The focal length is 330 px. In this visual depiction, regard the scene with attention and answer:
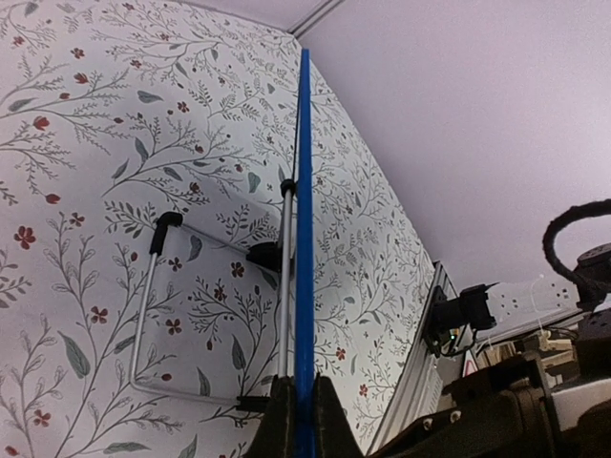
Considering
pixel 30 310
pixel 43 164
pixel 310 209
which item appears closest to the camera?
pixel 310 209

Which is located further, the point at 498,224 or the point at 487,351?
the point at 487,351

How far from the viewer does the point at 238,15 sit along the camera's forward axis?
1.903ft

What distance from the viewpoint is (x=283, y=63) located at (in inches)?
24.10

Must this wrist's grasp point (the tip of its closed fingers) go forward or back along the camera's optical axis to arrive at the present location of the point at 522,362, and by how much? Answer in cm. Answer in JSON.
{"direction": "forward", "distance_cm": 2.2}

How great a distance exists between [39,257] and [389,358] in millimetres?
450

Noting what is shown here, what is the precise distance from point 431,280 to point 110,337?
686 mm

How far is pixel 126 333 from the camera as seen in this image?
0.679ft

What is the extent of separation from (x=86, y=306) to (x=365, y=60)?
790 mm

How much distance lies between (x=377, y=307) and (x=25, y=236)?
0.455 metres

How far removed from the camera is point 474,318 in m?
0.569

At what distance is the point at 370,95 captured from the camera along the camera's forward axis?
763 millimetres

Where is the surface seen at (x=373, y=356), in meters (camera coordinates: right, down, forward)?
(0.099, 0.184, 0.423)

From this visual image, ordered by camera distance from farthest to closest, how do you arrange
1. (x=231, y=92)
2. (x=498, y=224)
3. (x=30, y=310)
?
(x=498, y=224) > (x=231, y=92) > (x=30, y=310)

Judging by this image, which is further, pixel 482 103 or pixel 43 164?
pixel 482 103

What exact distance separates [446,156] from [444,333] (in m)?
0.408

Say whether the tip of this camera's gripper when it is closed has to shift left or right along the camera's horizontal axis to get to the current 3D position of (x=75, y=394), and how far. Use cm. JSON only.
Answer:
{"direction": "left", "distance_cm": 15.0}

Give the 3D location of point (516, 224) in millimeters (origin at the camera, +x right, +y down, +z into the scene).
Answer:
(525, -1, 681)

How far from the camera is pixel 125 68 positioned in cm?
30.1

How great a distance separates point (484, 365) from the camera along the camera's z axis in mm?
800

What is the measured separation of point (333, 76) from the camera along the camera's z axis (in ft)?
2.596

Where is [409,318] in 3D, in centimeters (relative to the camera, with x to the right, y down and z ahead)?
(19.1, 16.7, 54.8)

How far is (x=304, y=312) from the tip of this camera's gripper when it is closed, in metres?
0.025

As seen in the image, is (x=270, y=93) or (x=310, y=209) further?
(x=270, y=93)

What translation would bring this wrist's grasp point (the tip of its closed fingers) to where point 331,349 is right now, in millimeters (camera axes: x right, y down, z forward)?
(34, 96, 273)

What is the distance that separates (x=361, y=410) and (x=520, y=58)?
765 millimetres

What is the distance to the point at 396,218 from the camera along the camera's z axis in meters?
0.697
